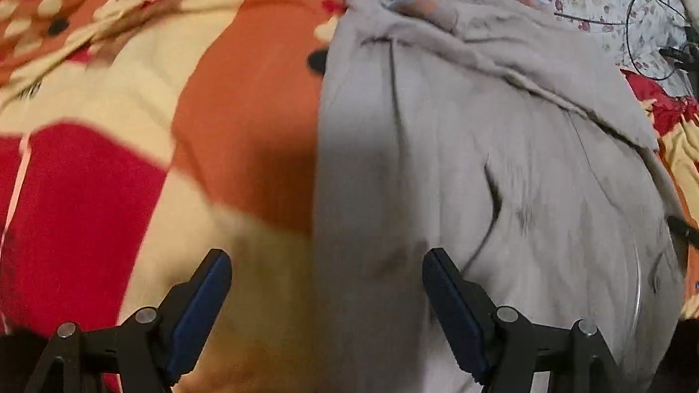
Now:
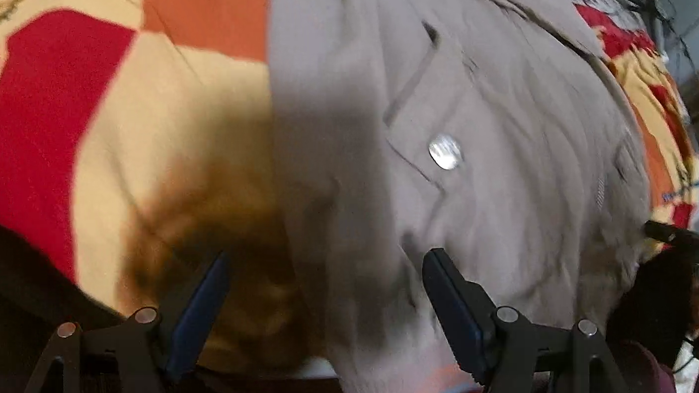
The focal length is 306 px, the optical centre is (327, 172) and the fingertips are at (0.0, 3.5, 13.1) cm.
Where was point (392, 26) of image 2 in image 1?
[450, 170]
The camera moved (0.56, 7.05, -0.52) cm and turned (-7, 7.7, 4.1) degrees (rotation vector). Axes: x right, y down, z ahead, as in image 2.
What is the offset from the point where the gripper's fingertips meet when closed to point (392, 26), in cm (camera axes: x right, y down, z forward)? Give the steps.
Same point in image 1: (450, 170)
Lens distortion: too large to triangulate
Depth by eye ≈ 16.3 cm
Right of the camera ≈ 3.8 cm
Down from the camera ≈ -8.6 cm
Offset = (right, down, depth) - fingertips = (3.8, -8.6, 16.3) - (0.0, 3.5, 13.1) = (3.8, -12.1, 3.2) cm
Between the fingers? no
